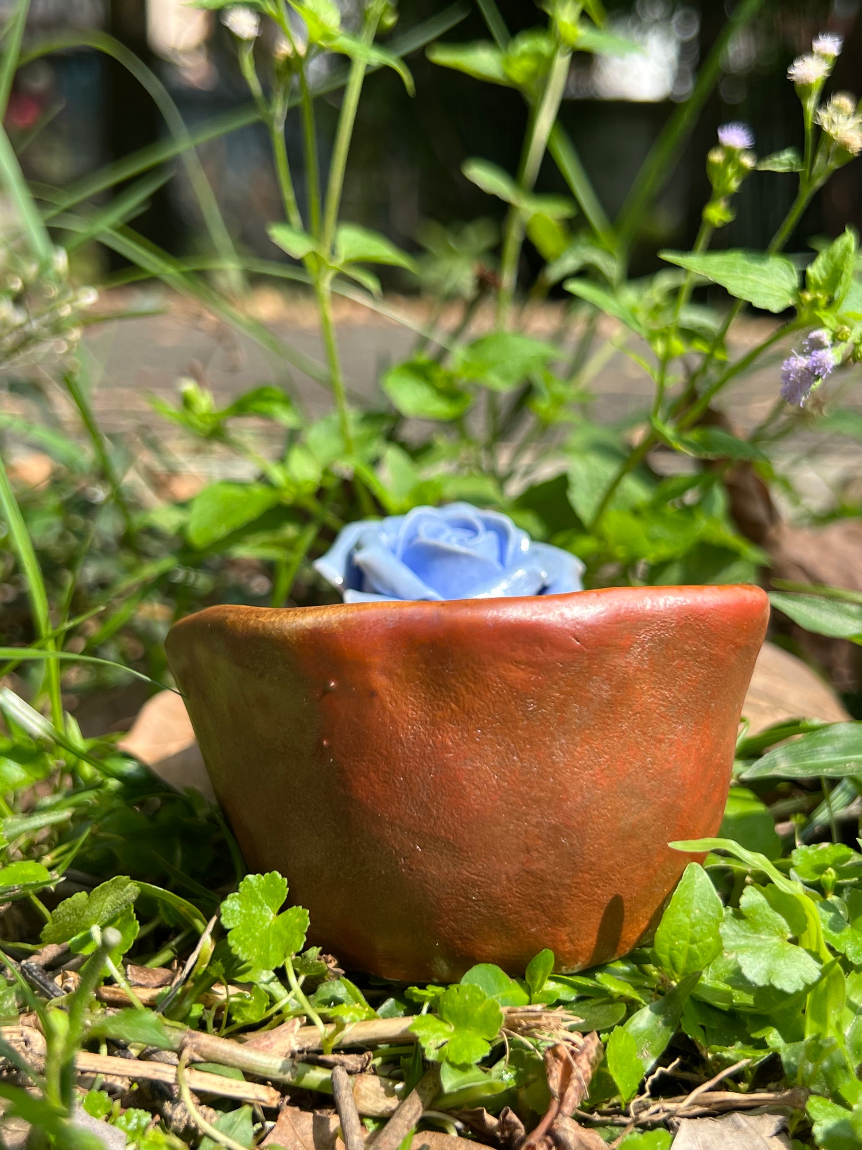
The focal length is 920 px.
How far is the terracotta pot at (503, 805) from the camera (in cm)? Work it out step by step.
Opposite edges: (167, 651), (768, 624)
Actual size ≈ 7.8 cm
Size in pixels = √((768 − 167)² + (651 − 624)²) = 602 px
Depth = focal length × actual size / size in pixels = 920 × 7.8 / 602 = 11.9 cm
